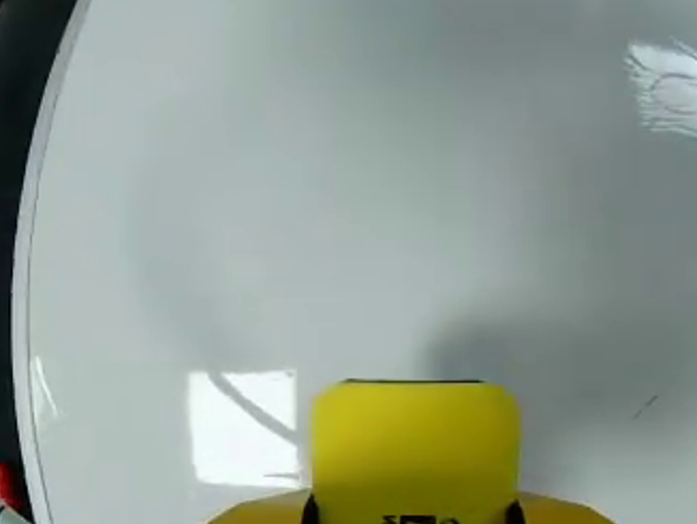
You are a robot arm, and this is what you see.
**Estimate the distance between the camera and the surface at <178, 178>. Answer in metres.**
~0.214 metres

**Please compute the straight-line distance between the surface at <616, 465> and the surface at <364, 321>. Answer in metres.**
~0.132 metres

**is the surface at <616, 465> more distant from the lens than the surface at <169, 152>
Write 1 for yes and 0 for no.**
0

